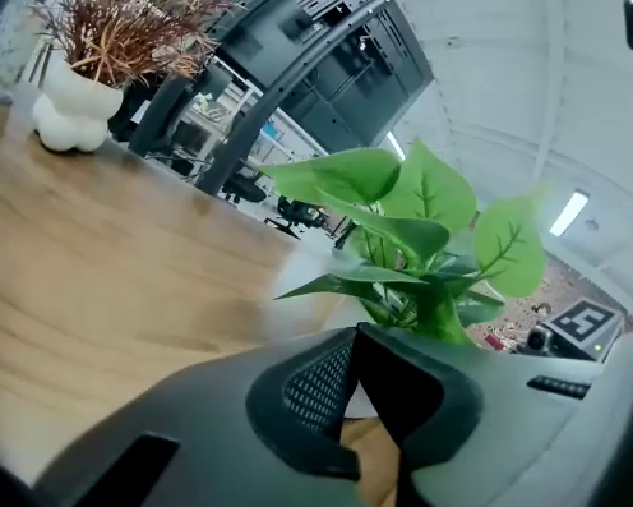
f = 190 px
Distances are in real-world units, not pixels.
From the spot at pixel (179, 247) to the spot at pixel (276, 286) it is five inches.
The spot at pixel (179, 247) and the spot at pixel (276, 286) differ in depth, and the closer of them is the spot at pixel (179, 247).
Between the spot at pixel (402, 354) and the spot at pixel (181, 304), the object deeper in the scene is the spot at pixel (181, 304).
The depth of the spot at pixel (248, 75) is sixteen inches.
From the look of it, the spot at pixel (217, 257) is nine inches from the camera.
